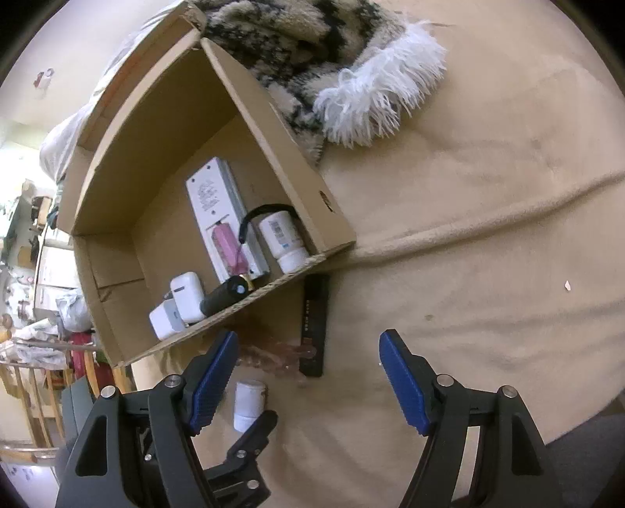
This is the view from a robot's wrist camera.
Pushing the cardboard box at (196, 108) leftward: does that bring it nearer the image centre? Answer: No.
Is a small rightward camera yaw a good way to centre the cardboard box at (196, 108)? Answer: No.
